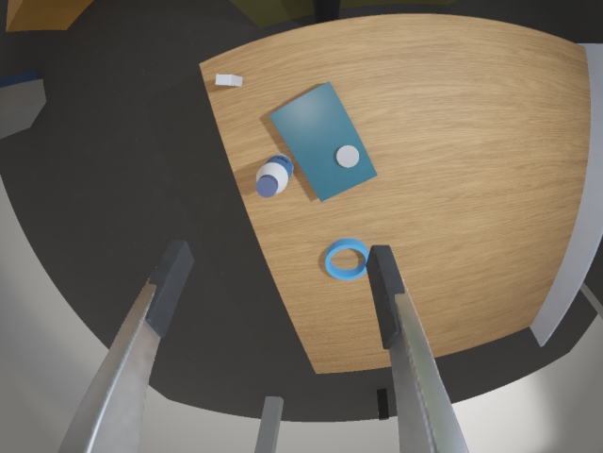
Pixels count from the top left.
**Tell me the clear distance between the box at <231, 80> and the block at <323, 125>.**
75 millimeters

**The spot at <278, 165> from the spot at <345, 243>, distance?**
209 millimeters

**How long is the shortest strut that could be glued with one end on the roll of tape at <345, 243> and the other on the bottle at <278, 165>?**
163 millimeters

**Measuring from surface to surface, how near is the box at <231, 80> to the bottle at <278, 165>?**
136 millimeters

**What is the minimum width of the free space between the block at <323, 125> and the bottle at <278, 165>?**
13 millimeters

